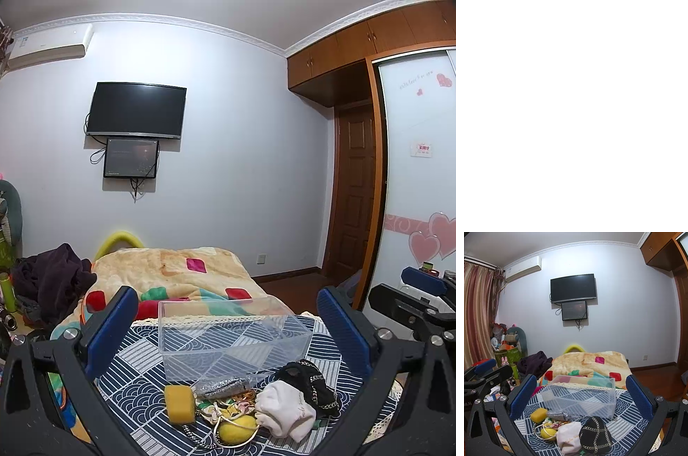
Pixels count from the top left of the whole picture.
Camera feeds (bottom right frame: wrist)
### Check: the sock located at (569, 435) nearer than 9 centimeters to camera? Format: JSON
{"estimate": false}

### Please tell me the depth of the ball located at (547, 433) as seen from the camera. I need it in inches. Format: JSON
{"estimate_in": 7.5}

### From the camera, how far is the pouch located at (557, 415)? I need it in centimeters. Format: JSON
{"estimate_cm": 25.9}

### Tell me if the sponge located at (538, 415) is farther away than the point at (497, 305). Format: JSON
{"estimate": false}

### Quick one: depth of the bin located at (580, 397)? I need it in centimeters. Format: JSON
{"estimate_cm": 40.8}

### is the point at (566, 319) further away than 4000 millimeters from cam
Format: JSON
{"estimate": false}

